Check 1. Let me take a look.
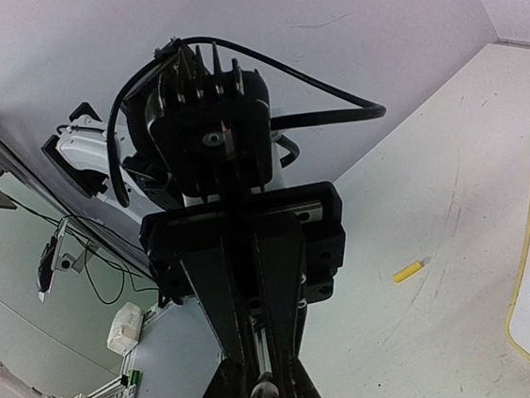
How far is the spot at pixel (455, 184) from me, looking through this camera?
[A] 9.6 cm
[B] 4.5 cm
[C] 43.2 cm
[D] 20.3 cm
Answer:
C
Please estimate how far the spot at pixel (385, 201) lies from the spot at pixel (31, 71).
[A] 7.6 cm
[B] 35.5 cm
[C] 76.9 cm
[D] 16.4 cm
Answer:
C
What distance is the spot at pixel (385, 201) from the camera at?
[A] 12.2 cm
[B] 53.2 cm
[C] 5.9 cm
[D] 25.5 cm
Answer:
B
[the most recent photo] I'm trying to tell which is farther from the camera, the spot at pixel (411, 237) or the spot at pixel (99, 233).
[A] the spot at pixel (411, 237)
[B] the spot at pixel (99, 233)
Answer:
B
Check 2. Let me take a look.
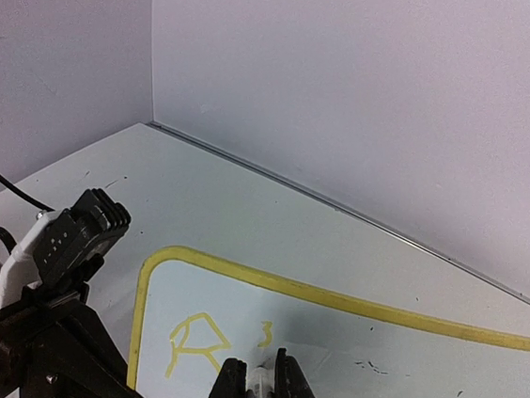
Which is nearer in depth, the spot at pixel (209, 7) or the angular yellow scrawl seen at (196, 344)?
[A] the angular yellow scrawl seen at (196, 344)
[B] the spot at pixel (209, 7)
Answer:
A
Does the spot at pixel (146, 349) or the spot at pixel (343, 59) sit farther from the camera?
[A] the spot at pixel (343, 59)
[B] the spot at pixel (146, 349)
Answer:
A
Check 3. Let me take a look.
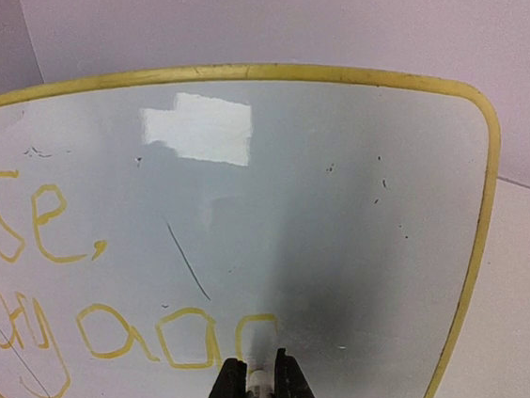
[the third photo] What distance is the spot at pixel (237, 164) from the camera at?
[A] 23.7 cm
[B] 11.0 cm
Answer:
B
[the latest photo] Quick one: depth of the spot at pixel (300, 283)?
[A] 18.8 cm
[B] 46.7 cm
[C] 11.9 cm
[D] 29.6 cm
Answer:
C
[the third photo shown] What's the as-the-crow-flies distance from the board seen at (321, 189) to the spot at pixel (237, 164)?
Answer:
3.0 cm
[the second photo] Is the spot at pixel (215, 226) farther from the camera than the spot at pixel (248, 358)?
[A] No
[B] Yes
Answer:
B
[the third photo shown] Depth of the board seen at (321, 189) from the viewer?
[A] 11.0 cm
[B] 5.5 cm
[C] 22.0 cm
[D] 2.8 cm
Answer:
A
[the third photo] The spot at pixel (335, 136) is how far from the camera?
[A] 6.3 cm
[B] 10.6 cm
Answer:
B
